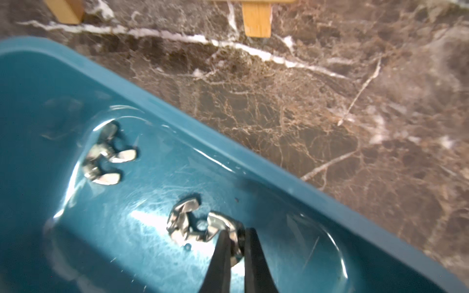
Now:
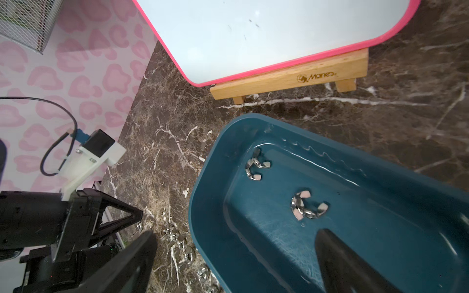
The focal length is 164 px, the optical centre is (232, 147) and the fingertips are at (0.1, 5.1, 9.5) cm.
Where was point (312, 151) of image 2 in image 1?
[196, 139]
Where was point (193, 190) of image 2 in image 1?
out of view
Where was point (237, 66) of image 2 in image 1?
out of view
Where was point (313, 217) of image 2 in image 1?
[202, 240]
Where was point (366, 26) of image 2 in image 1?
out of view
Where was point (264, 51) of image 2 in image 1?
out of view
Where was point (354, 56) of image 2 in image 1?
out of view
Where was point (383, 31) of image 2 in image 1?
out of view
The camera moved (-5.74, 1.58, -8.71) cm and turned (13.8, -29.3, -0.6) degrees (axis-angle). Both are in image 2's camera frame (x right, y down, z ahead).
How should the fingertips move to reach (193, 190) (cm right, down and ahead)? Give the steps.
Same point in image 1: out of view, so can't triangulate
Depth ≈ 21.7 cm
Right of the camera ≈ -5.1 cm
Down from the camera ≈ 5.3 cm
Offset = (right, down, depth) - fingertips = (-5.1, 5.3, 21.7) - (0.1, 5.1, 9.5) = (-5.2, 0.2, 12.2) cm
Is that point where the fingertips would close? no
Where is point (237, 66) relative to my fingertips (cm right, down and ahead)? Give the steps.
Same point in image 1: out of view, so can't triangulate
Depth ≈ 22.5 cm
Right of the camera ≈ 0.7 cm
Down from the camera ≈ -10.3 cm
Offset = (right, down, depth) - fingertips = (0.7, -10.3, 22.5) - (0.1, 5.1, 9.5) = (0.6, -15.4, 13.0) cm
Is that point where the fingertips would close? no
